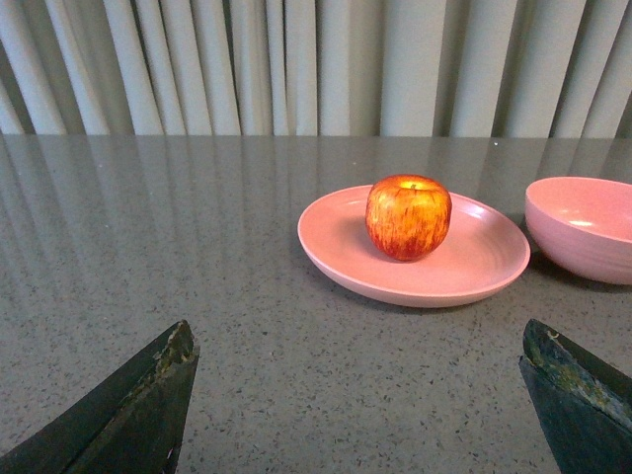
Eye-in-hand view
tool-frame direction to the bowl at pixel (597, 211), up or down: Down.
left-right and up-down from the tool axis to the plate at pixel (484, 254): 0.14 m to the right, 0.11 m down.
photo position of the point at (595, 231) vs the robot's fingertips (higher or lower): Higher.
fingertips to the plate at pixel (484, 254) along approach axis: 0.22 m.
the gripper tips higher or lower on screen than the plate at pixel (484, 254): Lower.
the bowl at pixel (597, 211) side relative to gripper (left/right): Right.
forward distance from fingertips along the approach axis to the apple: 0.20 m.
